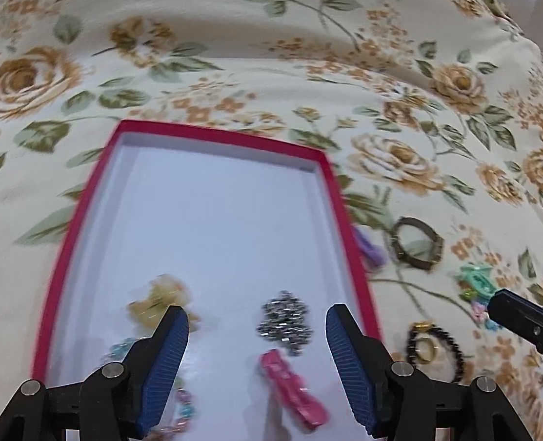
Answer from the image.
depth reading for point [276, 237] = 0.25 m
depth reading for point [192, 219] = 0.24 m
depth reading for point [149, 161] = 0.26 m
depth reading for point [443, 330] = 0.23 m
depth reading for point [24, 208] = 0.20 m
depth reading for point [510, 247] = 0.34 m
camera depth of point [499, 172] = 0.50 m
